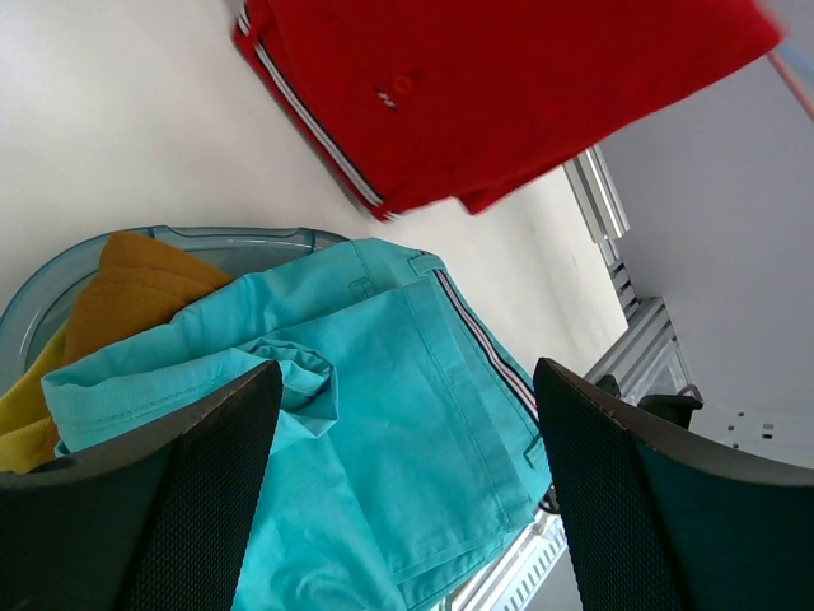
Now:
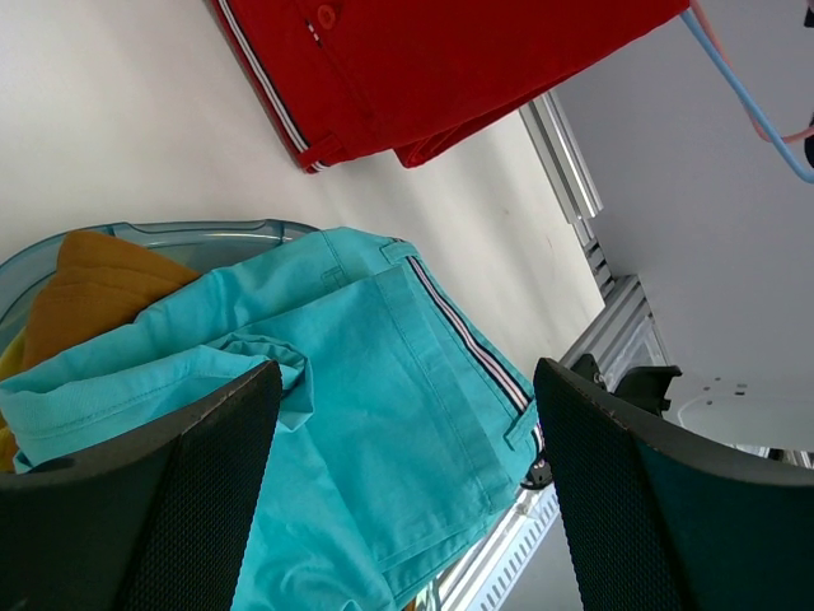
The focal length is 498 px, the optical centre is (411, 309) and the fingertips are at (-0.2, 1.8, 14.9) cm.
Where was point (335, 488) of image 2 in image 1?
[353, 496]
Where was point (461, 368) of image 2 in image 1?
[483, 383]
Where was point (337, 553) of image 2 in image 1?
[353, 561]
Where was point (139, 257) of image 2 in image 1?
[176, 260]
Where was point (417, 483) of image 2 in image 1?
[436, 496]
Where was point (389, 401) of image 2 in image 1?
[412, 412]
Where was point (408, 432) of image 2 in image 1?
[429, 444]
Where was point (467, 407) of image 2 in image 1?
[488, 423]
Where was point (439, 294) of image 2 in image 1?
[464, 308]
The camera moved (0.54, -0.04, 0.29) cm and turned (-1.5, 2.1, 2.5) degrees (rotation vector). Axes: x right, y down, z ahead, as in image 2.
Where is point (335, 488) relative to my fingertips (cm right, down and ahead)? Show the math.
Match in image 1: (353, 496)
Lens distortion: small
With the camera's turn undone = (353, 496) rotated by (1.5, -2.1, -2.5) degrees = (343, 485)
Parallax in x = 343 − 335 = 8 px, too small to triangulate
Depth ≈ 32.0 cm
Right of the camera = (x − centre x) × depth / focal length = (335 − 411) × 32.0 / 498 = -4.9 cm
Down from the camera = (y − centre y) × depth / focal length = (488 − 309) × 32.0 / 498 = 11.5 cm
Offset = (right, down, depth) − fingertips = (-4.9, 11.5, 32.0) − (-0.2, 1.8, 14.9) = (-4.7, 9.7, 17.1) cm
Would closing now pinch that exact spot? no
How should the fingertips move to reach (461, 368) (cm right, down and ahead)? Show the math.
Match in image 1: (483, 383)
Lens distortion: small
With the camera's turn undone = (483, 383) rotated by (1.5, -2.1, -2.5) degrees = (467, 367)
Parallax in x = 467 − 461 = 6 px, too small to triangulate
Depth ≈ 35.6 cm
Right of the camera = (x − centre x) × depth / focal length = (461 − 411) × 35.6 / 498 = 3.6 cm
Down from the camera = (y − centre y) × depth / focal length = (368 − 309) × 35.6 / 498 = 4.2 cm
Offset = (right, down, depth) − fingertips = (3.6, 4.2, 35.6) − (-0.2, 1.8, 14.9) = (3.8, 2.4, 20.7) cm
Would closing now pinch that exact spot? no
